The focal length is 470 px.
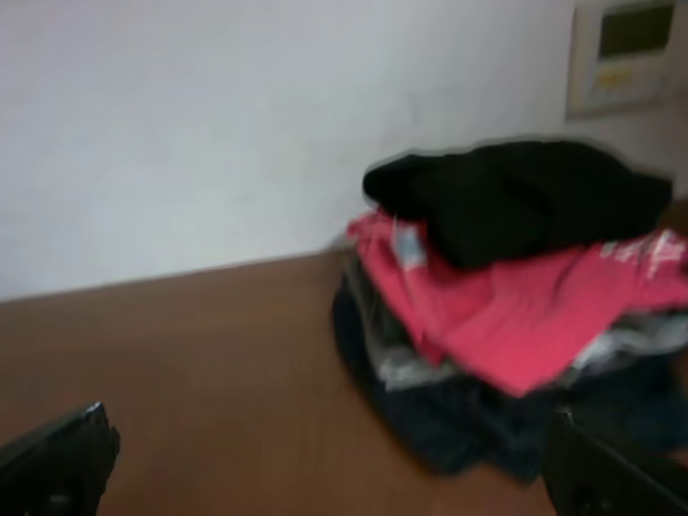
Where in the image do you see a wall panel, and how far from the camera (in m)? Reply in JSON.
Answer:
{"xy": [631, 50], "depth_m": 0.553}

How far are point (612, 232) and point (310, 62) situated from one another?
1.204ft

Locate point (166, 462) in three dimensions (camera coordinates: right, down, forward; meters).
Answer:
(-0.138, 0.159, 0.356)

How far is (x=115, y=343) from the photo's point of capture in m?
0.51

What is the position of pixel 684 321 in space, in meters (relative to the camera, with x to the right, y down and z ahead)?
(0.248, 0.047, 0.346)

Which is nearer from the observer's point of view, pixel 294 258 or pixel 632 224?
pixel 632 224

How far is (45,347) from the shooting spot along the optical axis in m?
0.52

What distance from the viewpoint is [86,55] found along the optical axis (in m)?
0.51

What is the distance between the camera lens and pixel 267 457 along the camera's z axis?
34.8cm

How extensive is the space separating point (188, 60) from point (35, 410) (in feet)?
1.31

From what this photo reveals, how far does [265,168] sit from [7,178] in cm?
32.6

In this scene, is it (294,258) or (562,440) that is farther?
(294,258)

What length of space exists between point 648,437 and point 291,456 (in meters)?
0.24

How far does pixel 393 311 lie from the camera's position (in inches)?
13.83

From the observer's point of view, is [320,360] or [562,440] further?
[320,360]

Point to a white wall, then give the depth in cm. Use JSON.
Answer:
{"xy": [161, 131], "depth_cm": 55.8}

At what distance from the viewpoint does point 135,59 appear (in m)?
0.52

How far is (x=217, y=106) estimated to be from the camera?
55.1cm

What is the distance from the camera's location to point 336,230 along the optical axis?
0.64 m
